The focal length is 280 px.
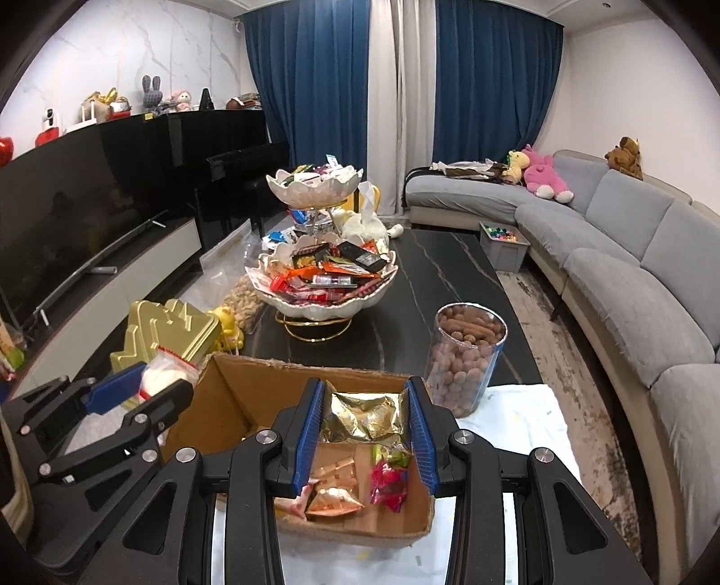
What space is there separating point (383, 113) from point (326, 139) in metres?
0.547

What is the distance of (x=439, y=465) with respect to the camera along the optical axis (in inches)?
2.55

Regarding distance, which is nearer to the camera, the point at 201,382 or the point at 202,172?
the point at 201,382

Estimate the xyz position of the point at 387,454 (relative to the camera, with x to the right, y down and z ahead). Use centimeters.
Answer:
(2.9, 17.7, 30.6)

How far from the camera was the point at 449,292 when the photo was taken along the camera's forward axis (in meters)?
0.645

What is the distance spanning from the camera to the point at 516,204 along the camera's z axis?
153.7 cm

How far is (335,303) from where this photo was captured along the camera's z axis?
462 mm

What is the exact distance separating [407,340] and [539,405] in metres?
0.270

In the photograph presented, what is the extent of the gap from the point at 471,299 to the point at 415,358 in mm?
246

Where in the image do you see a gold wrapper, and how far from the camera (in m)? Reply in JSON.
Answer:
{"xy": [367, 416], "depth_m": 0.111}

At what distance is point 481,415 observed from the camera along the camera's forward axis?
14.48 inches

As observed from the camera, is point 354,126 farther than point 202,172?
Yes

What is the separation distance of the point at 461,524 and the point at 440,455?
2.4cm

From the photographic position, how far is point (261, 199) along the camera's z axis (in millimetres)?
1850

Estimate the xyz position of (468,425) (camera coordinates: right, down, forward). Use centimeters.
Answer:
(15.1, 16.8, 35.7)

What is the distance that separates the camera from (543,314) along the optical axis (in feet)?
3.961

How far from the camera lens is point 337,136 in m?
2.071

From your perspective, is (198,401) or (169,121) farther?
(169,121)
